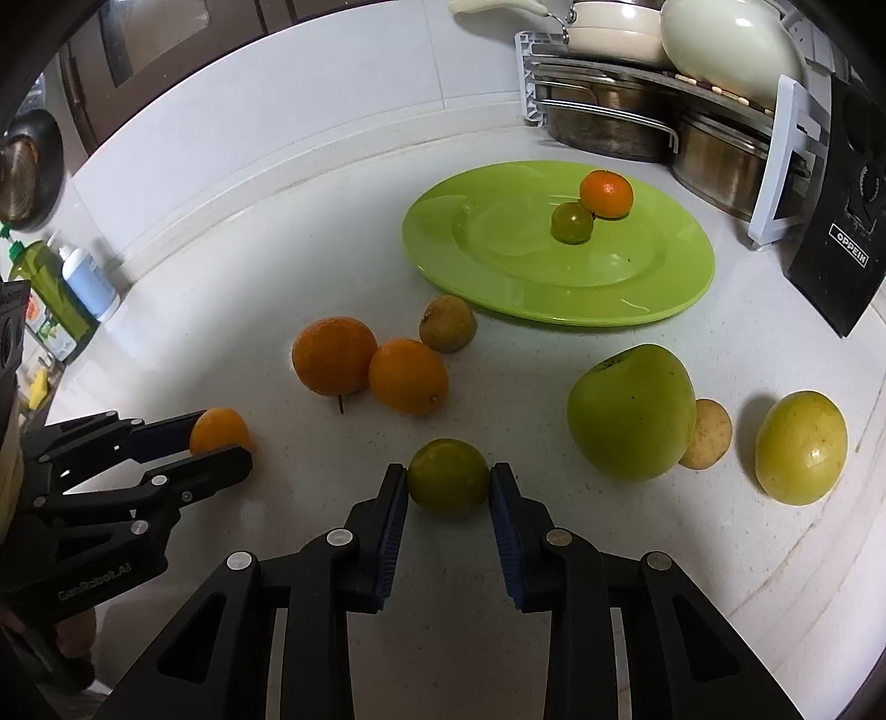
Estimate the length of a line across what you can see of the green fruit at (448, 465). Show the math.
Actual span ≈ 2.7 cm
Endpoints: (445, 515), (450, 438)
Span in the image = sqrt((450 - 445)^2 + (515 - 438)^2) = 77 px
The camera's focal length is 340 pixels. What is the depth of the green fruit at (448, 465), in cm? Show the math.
Distance = focal length * actual span / span in the image = 340 * 2.7 / 77 = 11.9 cm
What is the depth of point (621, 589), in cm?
6.0
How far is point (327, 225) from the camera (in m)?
0.287
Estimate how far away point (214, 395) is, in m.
0.184
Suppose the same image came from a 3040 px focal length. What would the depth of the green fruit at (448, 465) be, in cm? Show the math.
Distance = focal length * actual span / span in the image = 3040 * 2.7 / 77 = 106.6 cm
